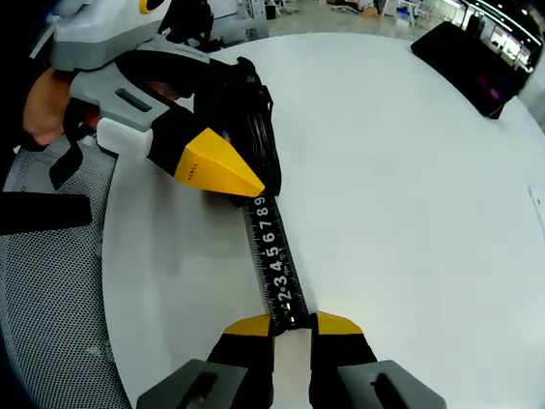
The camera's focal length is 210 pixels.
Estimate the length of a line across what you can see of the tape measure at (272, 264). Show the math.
Physical span ≈ 2.2 cm
Edges: (257, 268), (292, 259)
Span in pixels = √((292 - 257)² + (268 - 259)²) = 36 px
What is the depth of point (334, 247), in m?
0.147
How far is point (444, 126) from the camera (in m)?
0.192
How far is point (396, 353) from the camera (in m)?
0.112
